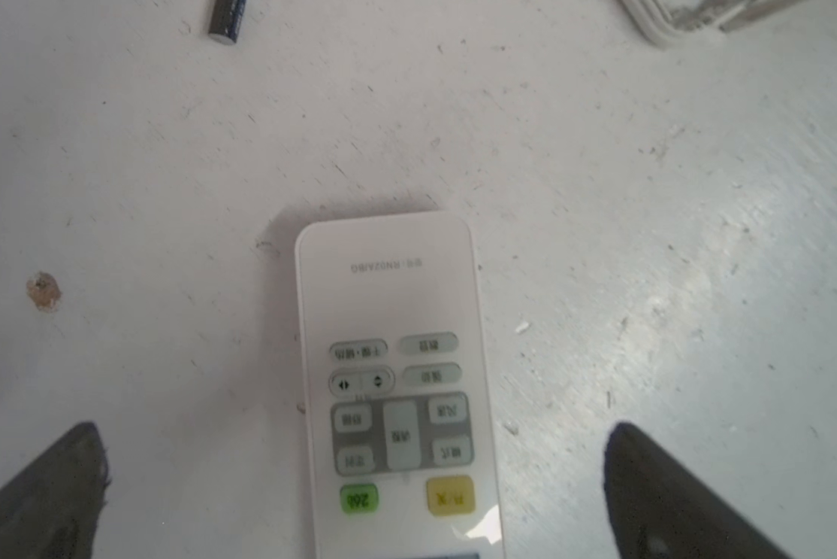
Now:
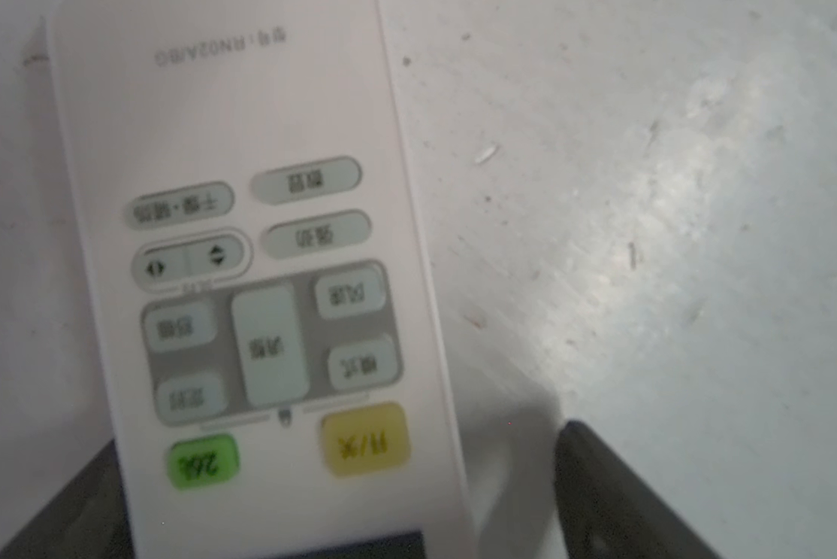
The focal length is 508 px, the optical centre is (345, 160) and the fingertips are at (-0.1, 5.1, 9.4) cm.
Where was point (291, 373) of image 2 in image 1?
[412, 452]
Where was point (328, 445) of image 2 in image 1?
[430, 496]
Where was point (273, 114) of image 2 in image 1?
[412, 305]
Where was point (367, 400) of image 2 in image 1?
[453, 472]
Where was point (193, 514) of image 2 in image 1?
[352, 529]
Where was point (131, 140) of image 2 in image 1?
[335, 312]
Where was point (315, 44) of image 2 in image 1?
[437, 270]
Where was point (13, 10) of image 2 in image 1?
[252, 214]
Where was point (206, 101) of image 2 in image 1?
[378, 295]
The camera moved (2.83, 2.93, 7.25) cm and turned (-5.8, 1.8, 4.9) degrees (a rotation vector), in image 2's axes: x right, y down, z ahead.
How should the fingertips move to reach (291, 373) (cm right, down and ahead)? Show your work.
Match in image 1: (412, 452)
Lens distortion: small
With the camera's turn undone = (412, 452) rotated by (5.8, -1.8, -4.9) degrees = (414, 381)
Disparity in x = 414 - 291 = 123 px
Pixels from centre = 414 - 345 = 69 px
Depth = (focal length × move right - pixels from centre × move ahead) / disparity = (508 × 2.83 - 69 × 7.25) / 123 = (1437.64 - 500.25) / 123 = 937.39 / 123 = 7.6 cm
Right of the camera ≈ -0.8 cm
Down from the camera ≈ 3.0 cm
Offset = (right, down, depth) - fingertips = (-0.8, 3.0, 7.6) - (-0.1, 5.1, 9.4) = (-0.7, -2.1, -1.8) cm
Is that point where the fingertips would close? no
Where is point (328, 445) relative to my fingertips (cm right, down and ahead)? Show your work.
Match in image 1: (430, 496)
Lens distortion: small
With the camera's turn undone = (430, 496) rotated by (5.8, -1.8, -4.9) degrees = (434, 418)
Disparity in x = 434 - 328 = 106 px
Pixels from centre = 434 - 345 = 89 px
Depth = (focal length × move right - pixels from centre × move ahead) / disparity = (508 × 2.83 - 89 × 7.25) / 106 = (1437.64 - 645.25) / 106 = 792.39 / 106 = 7.5 cm
Right of the camera ≈ -0.3 cm
Down from the camera ≈ 3.9 cm
Offset = (right, down, depth) - fingertips = (-0.3, 3.9, 7.5) - (-0.1, 5.1, 9.4) = (-0.2, -1.2, -1.9) cm
Is that point where the fingertips would close? no
